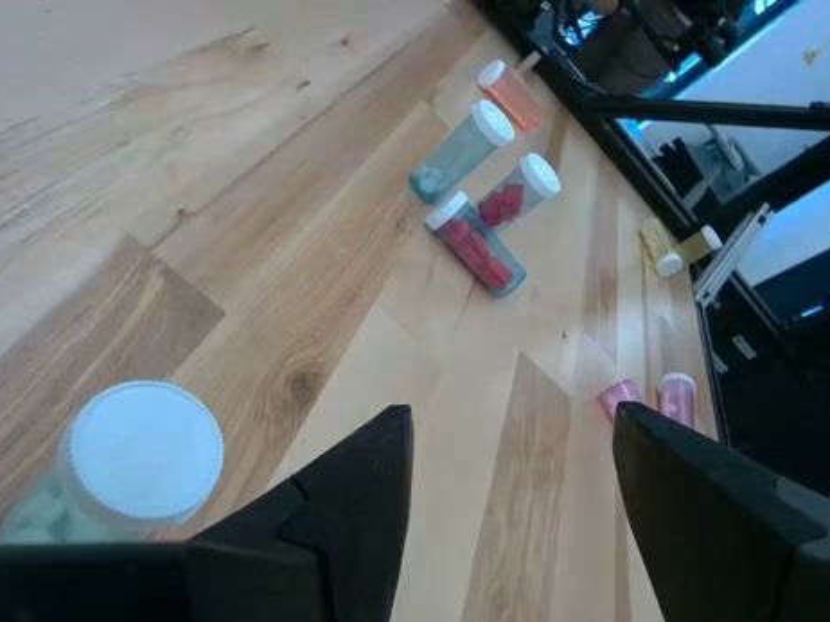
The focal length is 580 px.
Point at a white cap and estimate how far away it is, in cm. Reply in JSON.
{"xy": [493, 123], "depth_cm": 30.5}
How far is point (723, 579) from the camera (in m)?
0.071
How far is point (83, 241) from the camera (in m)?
0.179
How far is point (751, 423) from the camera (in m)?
0.845
